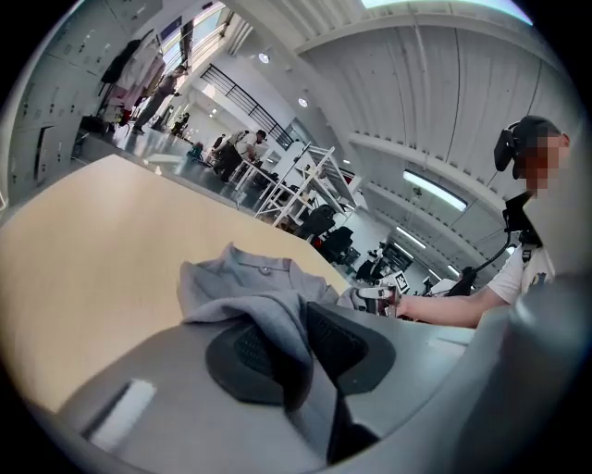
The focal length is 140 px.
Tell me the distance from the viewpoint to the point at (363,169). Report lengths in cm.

Approximately 348.1 centimeters

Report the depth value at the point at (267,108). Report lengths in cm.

Approximately 571.2 centimeters

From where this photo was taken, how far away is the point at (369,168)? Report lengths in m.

Approximately 3.333 meters

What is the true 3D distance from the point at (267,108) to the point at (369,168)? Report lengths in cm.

Approximately 631.2 centimeters

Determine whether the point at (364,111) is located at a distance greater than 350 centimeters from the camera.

No

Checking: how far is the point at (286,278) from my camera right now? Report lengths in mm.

Approximately 330 millimeters

